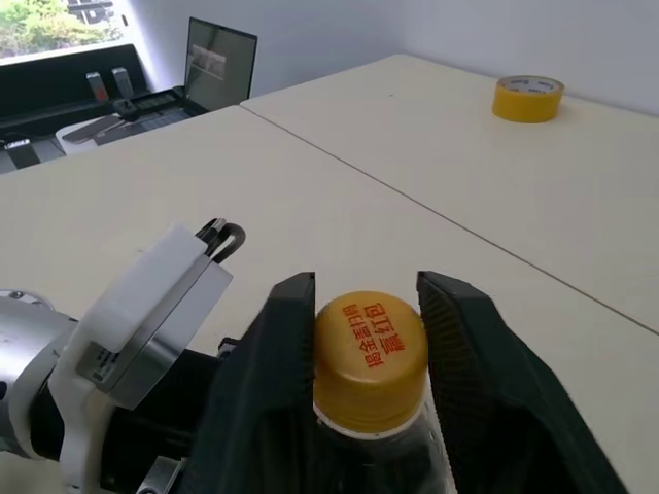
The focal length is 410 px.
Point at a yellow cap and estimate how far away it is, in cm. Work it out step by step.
Pixel: (369, 339)
Edge pixels: (369, 432), (371, 291)
Apparent size = sqrt((371 - 369)^2 + (432 - 291)^2) = 141 px
True size: about 3.1 cm
Distance = focal length * true size / apparent size = 410 * 3.1 / 141 = 9.0 cm
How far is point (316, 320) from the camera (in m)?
0.092
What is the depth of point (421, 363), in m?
0.083
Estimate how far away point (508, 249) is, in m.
0.352
